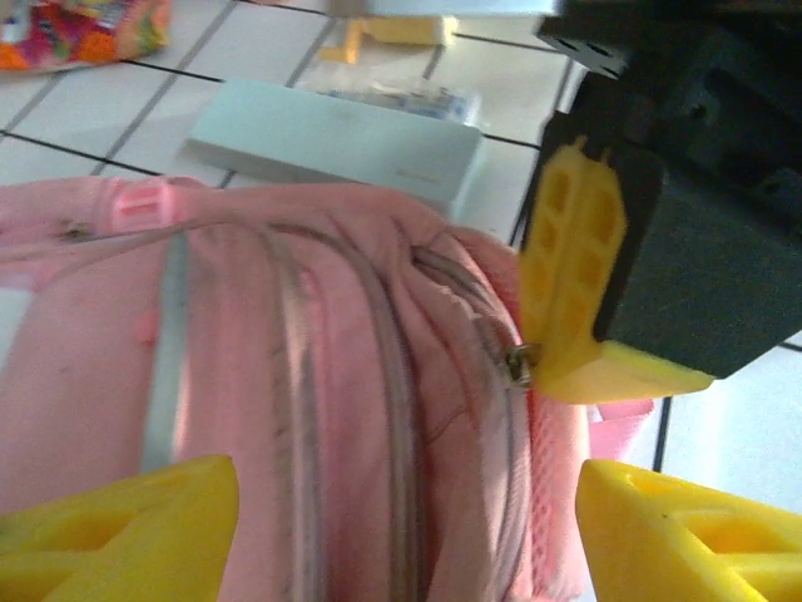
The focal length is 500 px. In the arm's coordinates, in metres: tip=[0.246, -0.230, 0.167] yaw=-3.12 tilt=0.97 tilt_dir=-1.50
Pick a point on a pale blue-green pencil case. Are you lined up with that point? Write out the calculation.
Pale blue-green pencil case: pixel (338, 138)
Spot straight below the gripper: (423, 522)
Gap right in the picture ≈ -0.051 m
Gap up in the picture ≈ 0.234 m
Picture right, in the arm's axes = (cos(yaw), sin(yaw)) = (cos(-3.12), sin(-3.12)) = (-1.000, -0.022)
Picture up, in the arm's axes = (-sin(yaw), cos(yaw)) = (0.022, -1.000)
Move = gap right · picture right + gap up · picture up = -0.051 · (-1.000, -0.022) + 0.234 · (0.022, -1.000) = (0.056, -0.233) m
Goal = tip + move = (0.246, -0.230) + (0.056, -0.233) = (0.302, -0.463) m
Length of the move = √(0.056² + (-0.233)²) = 0.240 m
Lined up (within 0.02 m)? 0.240 ≥ 0.02, so no
